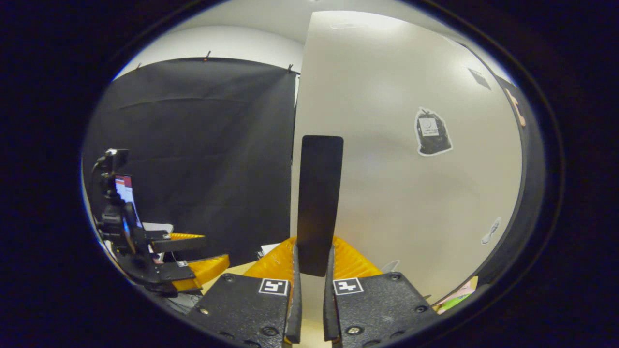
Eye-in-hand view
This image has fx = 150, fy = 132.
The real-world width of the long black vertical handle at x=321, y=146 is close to 3 centimetres.
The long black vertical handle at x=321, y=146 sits 12 centimetres from the camera.
